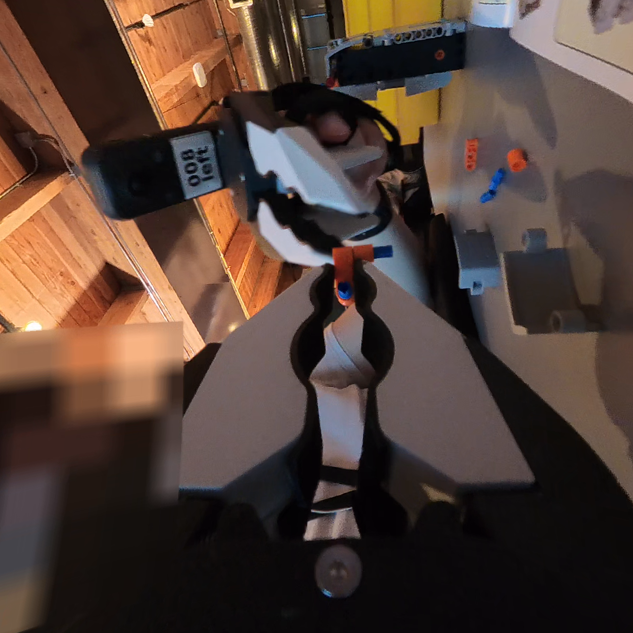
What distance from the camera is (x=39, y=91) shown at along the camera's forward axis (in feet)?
9.026

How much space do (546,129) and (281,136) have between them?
0.115 meters

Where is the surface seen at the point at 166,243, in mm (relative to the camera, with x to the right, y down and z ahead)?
(-1345, -692, 3669)

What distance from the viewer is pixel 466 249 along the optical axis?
0.250 m

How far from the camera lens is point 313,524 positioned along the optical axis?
0.445 m

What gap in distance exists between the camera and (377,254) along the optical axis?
0.513 ft

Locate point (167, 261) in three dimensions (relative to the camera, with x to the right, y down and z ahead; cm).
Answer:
(-137.8, -54.6, 380.4)

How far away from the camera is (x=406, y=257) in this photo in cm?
41.0

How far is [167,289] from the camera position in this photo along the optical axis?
4004mm

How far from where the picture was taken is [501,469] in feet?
0.215

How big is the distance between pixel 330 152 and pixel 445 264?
23.1 centimetres

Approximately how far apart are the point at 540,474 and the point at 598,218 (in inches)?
3.68

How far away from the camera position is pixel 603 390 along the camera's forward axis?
0.398 ft

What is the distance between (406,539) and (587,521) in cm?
2.9

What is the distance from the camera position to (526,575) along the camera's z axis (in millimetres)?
49

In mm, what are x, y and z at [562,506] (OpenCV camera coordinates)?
(39, 29, 60)
